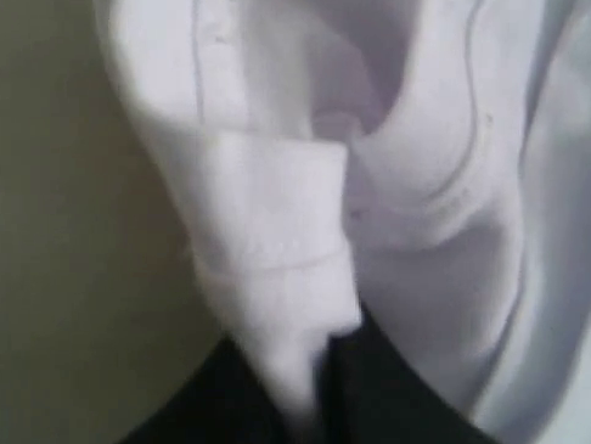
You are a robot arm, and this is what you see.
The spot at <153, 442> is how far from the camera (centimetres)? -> I'd say 6.8 cm.
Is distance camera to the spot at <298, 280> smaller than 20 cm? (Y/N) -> Y
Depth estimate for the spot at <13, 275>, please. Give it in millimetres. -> Approximately 117 mm.
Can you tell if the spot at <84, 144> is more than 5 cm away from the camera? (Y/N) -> Y
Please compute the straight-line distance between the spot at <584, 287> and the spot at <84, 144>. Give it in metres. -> It's about 0.125 m.
